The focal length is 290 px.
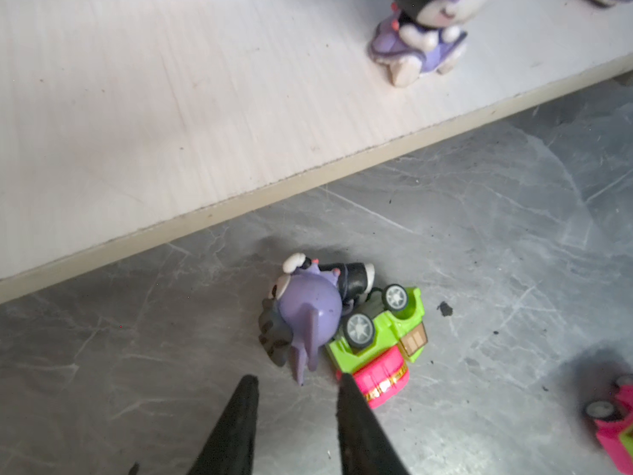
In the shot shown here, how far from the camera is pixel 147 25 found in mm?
107

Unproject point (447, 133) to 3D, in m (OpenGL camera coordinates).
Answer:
(0.054, 0.041, -0.123)

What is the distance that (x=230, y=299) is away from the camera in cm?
14.8

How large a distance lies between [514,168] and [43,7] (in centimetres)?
25.4

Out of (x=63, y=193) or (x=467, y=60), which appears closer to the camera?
(x=63, y=193)

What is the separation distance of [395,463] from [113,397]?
132 millimetres

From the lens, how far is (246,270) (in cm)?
15.3

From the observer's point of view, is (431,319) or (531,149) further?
(531,149)

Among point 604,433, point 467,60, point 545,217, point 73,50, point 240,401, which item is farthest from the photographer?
point 545,217

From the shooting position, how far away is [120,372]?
13.3cm

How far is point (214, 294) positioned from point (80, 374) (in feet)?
0.225

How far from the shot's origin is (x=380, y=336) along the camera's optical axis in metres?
0.130

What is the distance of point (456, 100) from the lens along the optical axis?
0.117 m

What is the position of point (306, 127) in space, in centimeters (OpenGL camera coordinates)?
(-0.4, 3.8, -10.5)

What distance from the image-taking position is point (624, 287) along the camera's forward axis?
0.180m

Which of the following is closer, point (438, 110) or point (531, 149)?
point (438, 110)

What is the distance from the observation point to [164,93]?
0.329 ft

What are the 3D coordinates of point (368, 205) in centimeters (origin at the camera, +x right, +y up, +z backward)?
(3.0, 1.8, -17.2)

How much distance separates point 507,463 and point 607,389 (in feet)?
0.222

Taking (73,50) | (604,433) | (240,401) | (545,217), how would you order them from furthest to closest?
(545,217), (604,433), (73,50), (240,401)

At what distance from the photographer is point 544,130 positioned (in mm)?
203

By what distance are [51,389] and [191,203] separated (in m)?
0.117

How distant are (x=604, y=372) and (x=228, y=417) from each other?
0.649 ft
